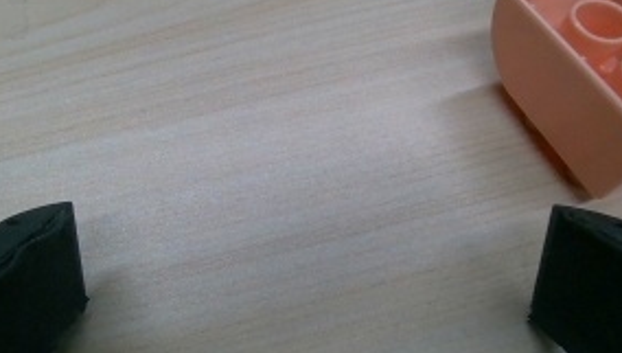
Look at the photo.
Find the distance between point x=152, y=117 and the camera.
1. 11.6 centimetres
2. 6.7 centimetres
1.

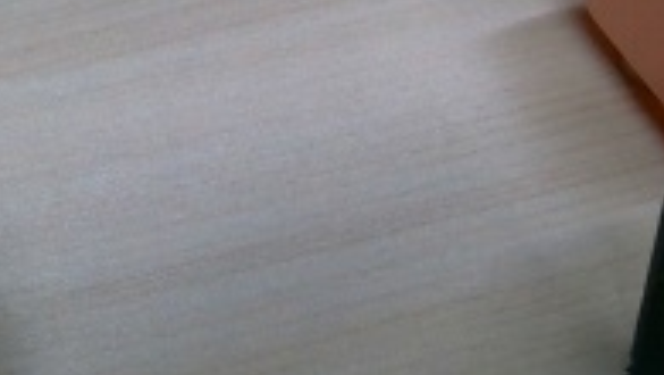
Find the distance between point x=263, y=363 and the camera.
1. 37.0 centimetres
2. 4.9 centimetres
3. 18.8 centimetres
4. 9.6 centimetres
4.

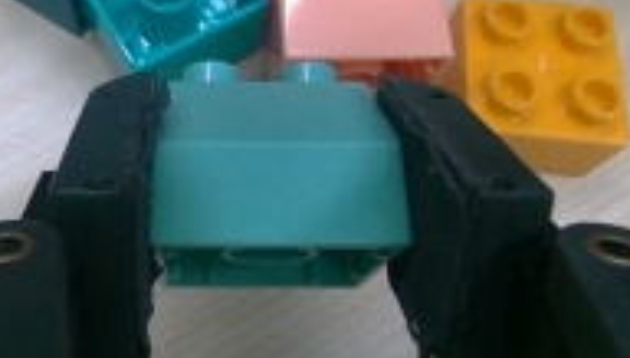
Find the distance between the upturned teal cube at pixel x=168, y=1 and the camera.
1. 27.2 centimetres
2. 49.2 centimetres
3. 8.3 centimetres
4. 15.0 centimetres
4.

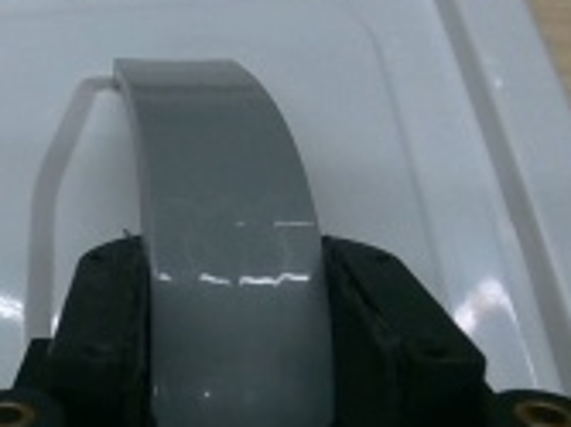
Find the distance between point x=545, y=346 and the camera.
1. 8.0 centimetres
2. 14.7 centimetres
2.

